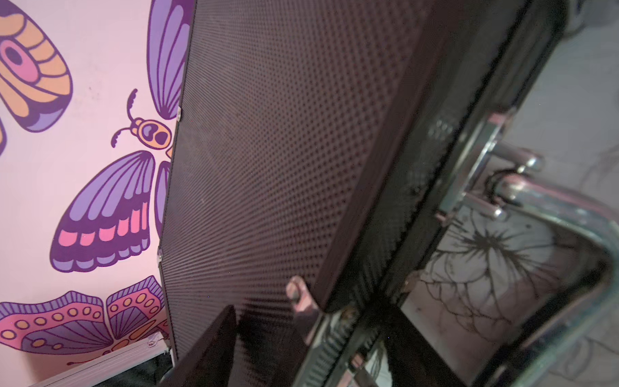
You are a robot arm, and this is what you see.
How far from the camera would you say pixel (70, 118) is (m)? 0.212 m.
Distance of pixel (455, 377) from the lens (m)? 0.062 m.
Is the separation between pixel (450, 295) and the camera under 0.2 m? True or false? True.
